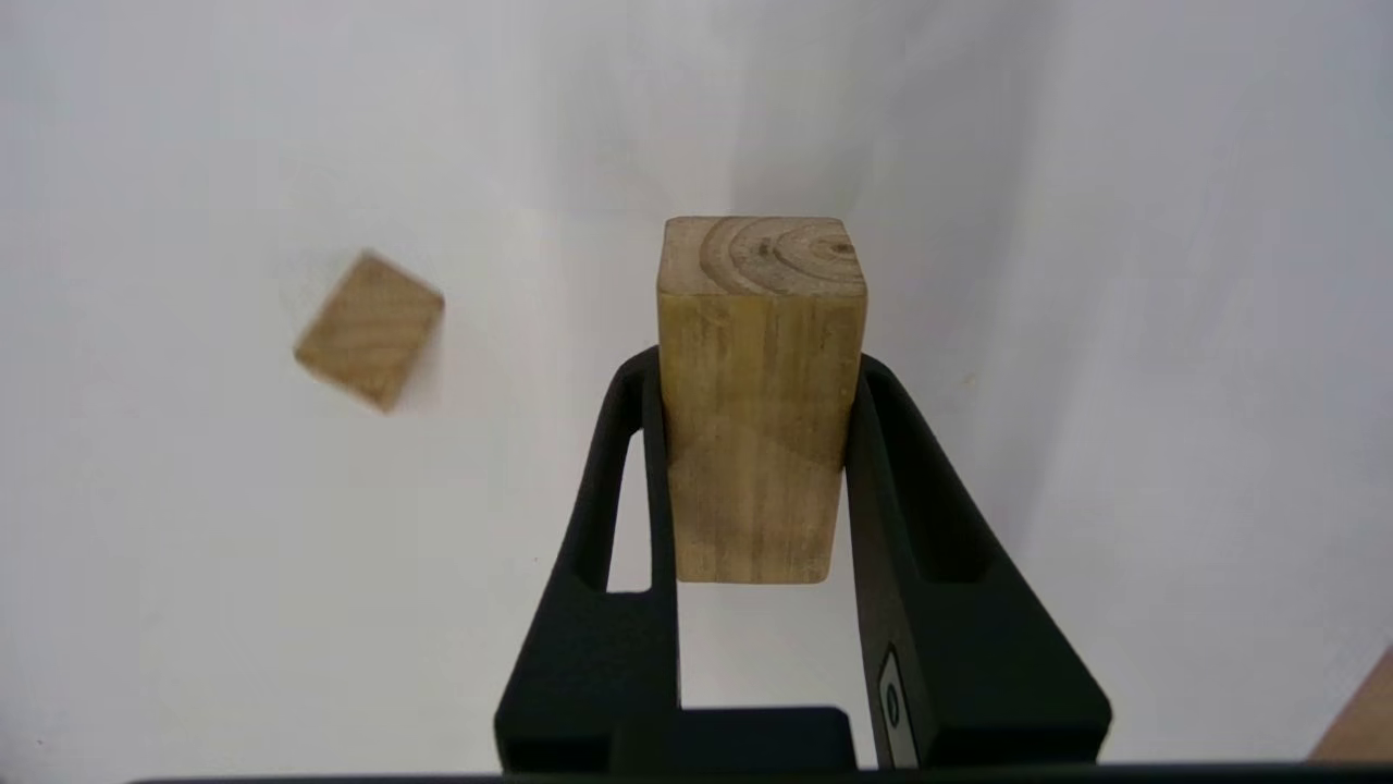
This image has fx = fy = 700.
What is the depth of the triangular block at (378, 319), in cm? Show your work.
True size ≈ 3.6 cm
Endpoints: (338, 387), (407, 272)
Size in the image = √((407 − 338)² + (387 − 272)²) = 134 px
Depth = focal length × true size / size in the image = 700 × 3.6 / 134 = 18.8 cm
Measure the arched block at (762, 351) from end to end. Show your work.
True size ≈ 6.5 cm
Endpoints: (762, 217), (762, 584)
Size in the image = 584 − 217 = 367 px
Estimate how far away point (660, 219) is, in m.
0.181
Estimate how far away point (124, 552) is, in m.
0.264
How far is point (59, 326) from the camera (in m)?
0.212
